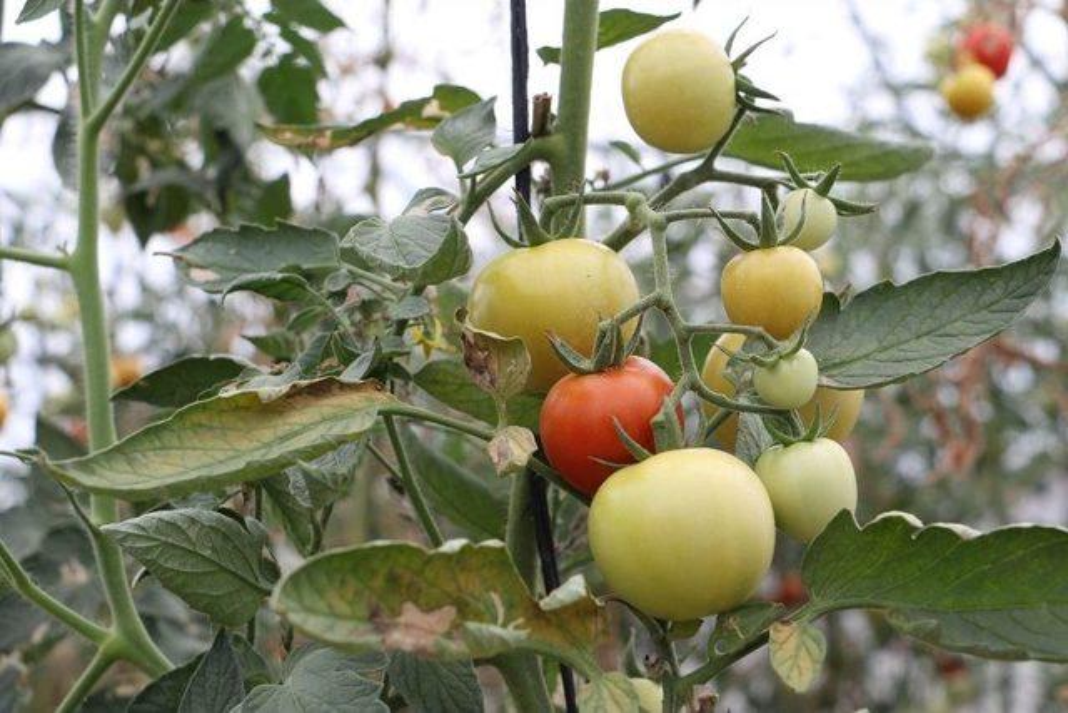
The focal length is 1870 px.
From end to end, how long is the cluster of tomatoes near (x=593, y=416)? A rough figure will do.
21 cm.

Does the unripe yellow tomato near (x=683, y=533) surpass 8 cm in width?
No.

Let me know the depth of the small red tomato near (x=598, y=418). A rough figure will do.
66 cm.

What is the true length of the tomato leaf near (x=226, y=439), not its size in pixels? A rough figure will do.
12 cm.

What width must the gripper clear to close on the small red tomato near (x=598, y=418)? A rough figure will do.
5 cm.

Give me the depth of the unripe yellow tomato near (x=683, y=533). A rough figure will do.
63 cm.

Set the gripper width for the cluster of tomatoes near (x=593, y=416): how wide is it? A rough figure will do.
12 cm.

